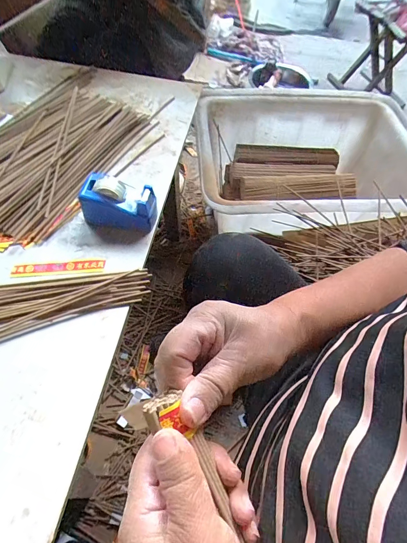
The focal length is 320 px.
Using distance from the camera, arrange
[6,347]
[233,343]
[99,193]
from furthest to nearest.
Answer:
[99,193]
[6,347]
[233,343]

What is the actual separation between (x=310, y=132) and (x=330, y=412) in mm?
957

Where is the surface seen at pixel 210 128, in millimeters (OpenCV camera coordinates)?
(21, -402, 910)

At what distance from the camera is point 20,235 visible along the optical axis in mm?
447

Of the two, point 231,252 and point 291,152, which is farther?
point 291,152

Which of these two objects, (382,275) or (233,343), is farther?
(382,275)

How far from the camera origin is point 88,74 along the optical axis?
696 mm

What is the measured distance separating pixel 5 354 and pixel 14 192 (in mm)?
237

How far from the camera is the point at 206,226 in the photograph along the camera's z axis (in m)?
1.032

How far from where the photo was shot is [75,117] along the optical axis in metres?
0.559

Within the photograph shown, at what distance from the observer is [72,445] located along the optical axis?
0.326 m

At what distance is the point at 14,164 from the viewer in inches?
19.31

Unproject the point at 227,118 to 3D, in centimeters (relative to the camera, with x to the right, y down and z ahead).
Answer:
(7.1, -44.3, 93.9)

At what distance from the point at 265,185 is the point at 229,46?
1.269m

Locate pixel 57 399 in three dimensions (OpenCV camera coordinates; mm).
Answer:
(-155, 136, 344)

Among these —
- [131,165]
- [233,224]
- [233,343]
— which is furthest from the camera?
[233,224]

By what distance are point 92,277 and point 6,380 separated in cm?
14.7

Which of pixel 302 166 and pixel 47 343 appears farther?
pixel 302 166

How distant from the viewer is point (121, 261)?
1.442ft

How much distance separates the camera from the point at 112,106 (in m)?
0.604

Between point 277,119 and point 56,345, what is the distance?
0.857 m

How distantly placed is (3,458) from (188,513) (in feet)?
0.839

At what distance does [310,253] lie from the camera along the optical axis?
0.667 metres
